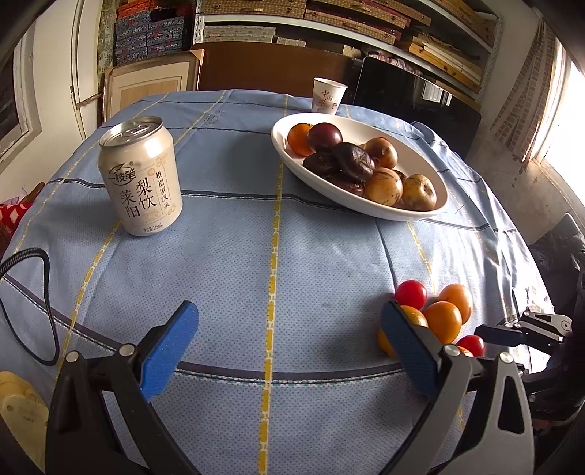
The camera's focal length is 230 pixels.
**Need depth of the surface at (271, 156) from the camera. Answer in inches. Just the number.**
11.0

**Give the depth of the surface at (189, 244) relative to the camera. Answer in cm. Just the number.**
17.4

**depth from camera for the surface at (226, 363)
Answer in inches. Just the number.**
4.8

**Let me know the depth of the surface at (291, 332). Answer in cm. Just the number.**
14.3

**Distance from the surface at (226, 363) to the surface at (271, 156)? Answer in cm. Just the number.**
24.5

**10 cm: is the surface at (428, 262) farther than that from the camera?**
yes

